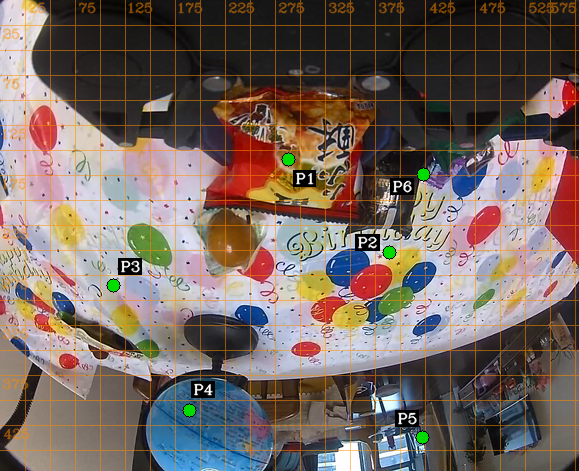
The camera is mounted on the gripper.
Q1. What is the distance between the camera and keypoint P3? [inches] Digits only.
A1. 9.9

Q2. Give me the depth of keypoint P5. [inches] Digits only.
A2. 119.1

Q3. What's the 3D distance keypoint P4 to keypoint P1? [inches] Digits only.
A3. 8.9

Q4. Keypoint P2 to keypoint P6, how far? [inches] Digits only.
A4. 3.3

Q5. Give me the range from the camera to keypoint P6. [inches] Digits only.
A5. 7.4

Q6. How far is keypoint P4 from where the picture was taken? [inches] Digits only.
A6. 7.3

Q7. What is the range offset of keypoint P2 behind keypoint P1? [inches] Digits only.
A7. 4.9

